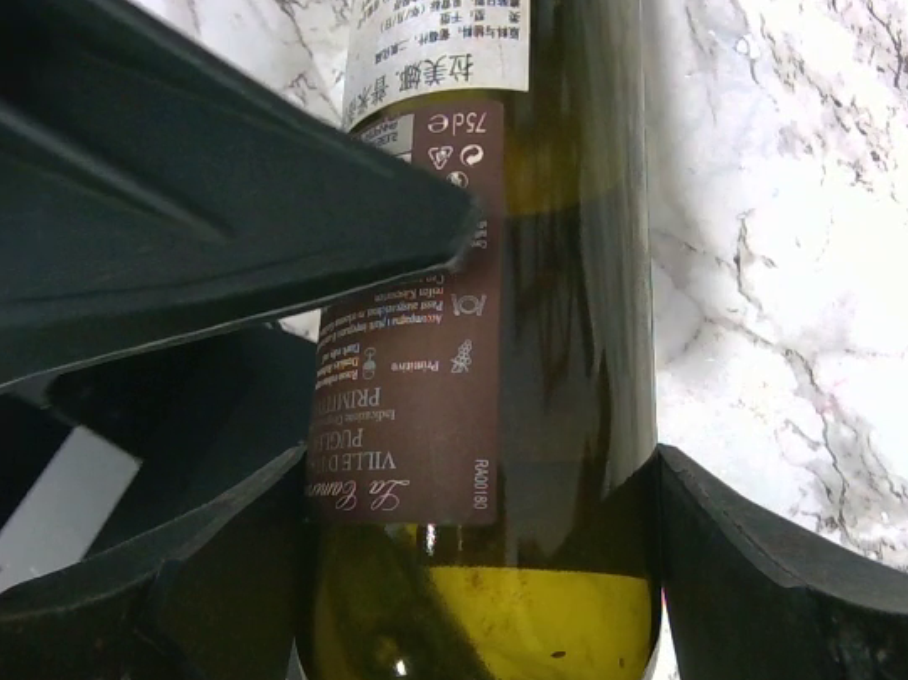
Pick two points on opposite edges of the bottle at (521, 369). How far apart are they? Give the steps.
Real span ≈ 6.2 cm
Edge pixels: (318, 369), (652, 369)
Span in pixels = 652 − 318 = 334 px
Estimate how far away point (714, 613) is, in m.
0.096
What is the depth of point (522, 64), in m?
0.114
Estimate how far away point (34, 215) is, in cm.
8.7
